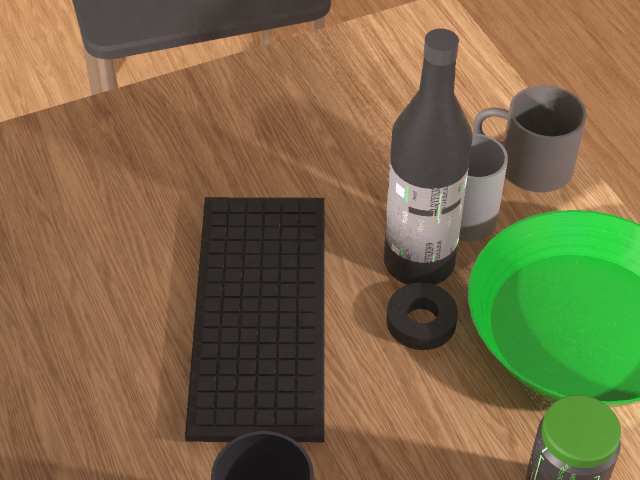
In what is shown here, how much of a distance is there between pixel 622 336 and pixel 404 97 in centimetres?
40.5

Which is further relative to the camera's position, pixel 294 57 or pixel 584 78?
pixel 584 78

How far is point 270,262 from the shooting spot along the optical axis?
130.8 cm

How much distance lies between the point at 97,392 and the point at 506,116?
0.53m

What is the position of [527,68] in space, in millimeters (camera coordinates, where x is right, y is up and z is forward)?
(458, 378, 2790)

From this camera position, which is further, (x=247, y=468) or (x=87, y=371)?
(x=87, y=371)

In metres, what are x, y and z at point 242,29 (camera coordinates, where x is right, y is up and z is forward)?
(-0.134, 0.364, 2.189)

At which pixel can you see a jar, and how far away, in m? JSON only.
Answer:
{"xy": [575, 441], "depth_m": 1.038}

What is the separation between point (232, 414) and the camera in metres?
1.19

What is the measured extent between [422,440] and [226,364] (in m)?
0.20

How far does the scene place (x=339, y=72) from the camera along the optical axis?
152.2cm

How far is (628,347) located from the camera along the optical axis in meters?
1.26

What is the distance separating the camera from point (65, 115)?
4.829ft

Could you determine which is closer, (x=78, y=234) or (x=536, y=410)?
(x=536, y=410)

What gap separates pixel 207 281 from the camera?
4.240ft

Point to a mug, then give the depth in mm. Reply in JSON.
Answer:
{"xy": [537, 152], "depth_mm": 1352}

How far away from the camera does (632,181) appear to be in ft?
8.43

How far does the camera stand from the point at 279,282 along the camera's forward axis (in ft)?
4.25

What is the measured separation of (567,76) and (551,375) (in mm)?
1647
